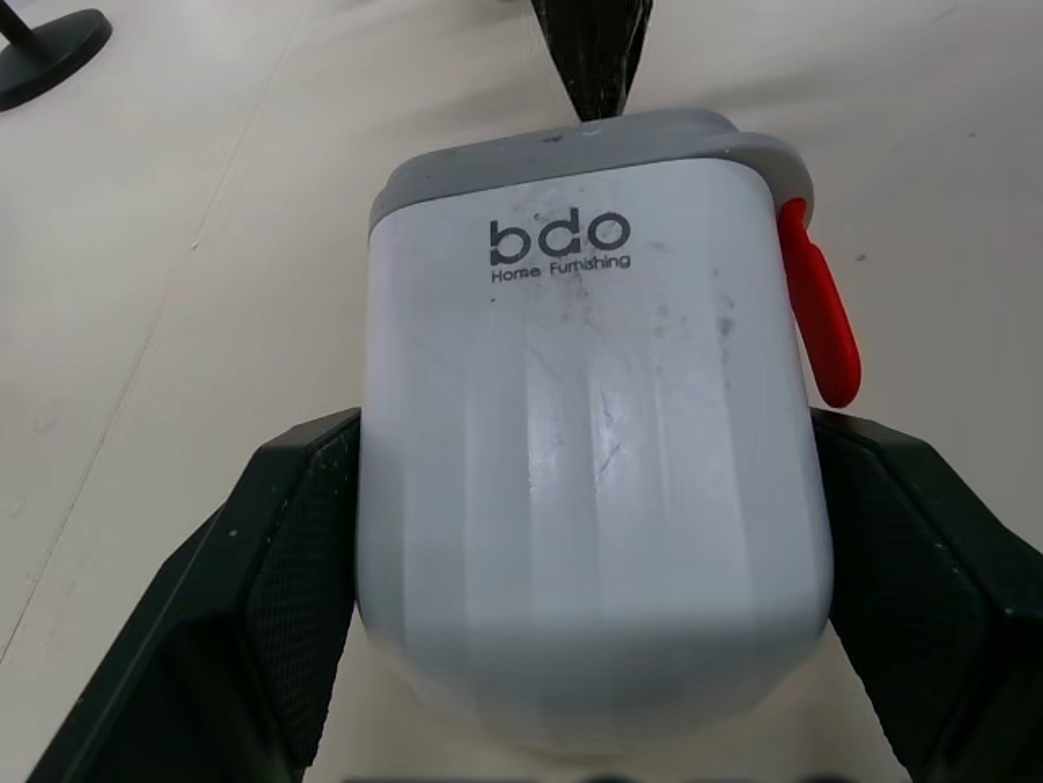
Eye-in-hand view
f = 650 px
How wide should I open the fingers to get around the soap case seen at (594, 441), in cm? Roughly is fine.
roughly 6 centimetres
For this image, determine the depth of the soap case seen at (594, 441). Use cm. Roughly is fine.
roughly 8 centimetres
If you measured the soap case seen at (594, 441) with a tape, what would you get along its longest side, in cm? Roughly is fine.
roughly 8 centimetres
